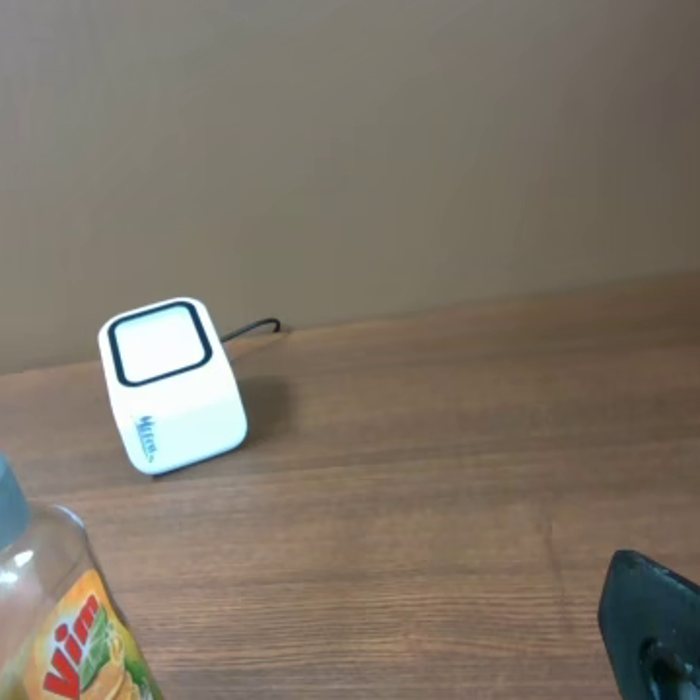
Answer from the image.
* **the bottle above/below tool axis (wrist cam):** down by 10.6 cm
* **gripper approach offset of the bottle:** 7.5 cm
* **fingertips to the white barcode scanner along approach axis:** 31.9 cm
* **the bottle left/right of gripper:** left
